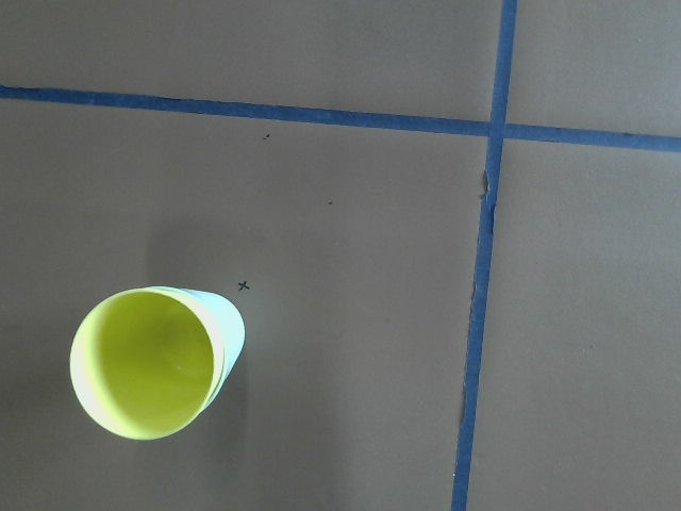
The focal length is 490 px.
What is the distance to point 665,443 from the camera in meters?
0.334

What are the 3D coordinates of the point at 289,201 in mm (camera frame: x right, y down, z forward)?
(-36, -37, 345)

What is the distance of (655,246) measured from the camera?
0.333 meters

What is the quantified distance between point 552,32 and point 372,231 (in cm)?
18.3

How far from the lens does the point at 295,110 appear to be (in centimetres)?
34.4

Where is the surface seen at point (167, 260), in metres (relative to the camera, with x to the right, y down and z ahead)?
(-0.124, 0.004, 0.349)

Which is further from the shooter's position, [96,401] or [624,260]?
[624,260]

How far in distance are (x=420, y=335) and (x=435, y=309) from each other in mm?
21

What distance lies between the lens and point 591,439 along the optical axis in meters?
0.336

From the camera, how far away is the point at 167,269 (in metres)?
0.349

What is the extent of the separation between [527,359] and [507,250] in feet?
0.249

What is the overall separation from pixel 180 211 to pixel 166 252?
3.1cm

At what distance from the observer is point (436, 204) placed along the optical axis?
13.39 inches

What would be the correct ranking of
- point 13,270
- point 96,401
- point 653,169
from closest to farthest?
point 96,401
point 653,169
point 13,270

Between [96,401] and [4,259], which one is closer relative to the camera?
[96,401]

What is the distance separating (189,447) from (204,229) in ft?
0.510

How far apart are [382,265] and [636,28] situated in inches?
9.29

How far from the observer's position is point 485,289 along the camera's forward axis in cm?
33.9

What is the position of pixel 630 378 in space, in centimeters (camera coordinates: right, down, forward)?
(19.7, 8.5, 33.5)

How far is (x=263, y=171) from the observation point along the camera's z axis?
0.346 m

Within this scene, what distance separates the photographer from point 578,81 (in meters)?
0.334

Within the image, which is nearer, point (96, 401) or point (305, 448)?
point (96, 401)

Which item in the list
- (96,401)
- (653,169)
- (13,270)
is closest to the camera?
(96,401)
